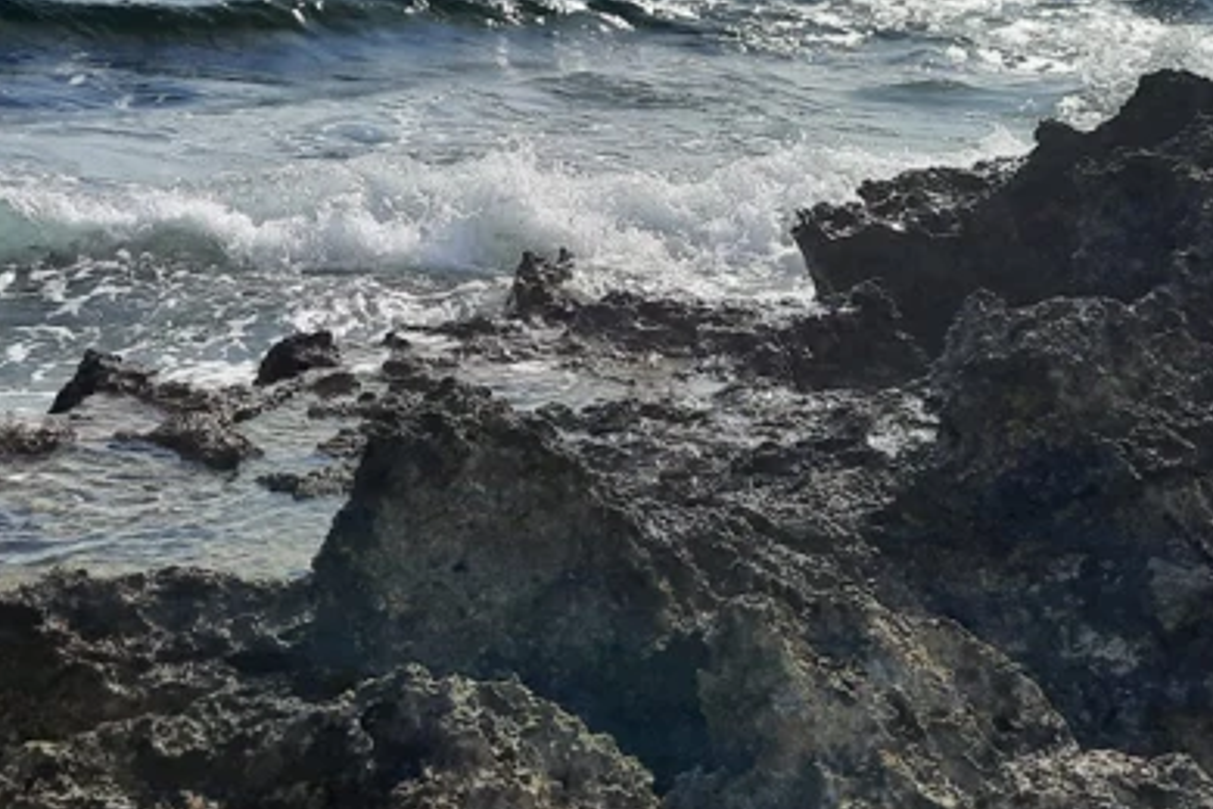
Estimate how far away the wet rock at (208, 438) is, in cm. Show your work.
Edge pixels: (160, 423), (254, 457)
True span ≈ 27.0 cm
Apparent span = √((254 − 160)² + (457 − 423)²) = 100 px
Focal length ≈ 1730 px
Depth = focal length × true span ÷ apparent span = 1730 × 27.0 ÷ 100 = 467.1 cm
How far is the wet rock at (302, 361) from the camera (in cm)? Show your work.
Edge pixels: (255, 375), (339, 350)
True span ≈ 29.7 cm
Apparent span = √((339 − 255)² + (375 − 350)²) = 88 px
Depth = focal length × true span ÷ apparent span = 1730 × 29.7 ÷ 88 = 583.9 cm
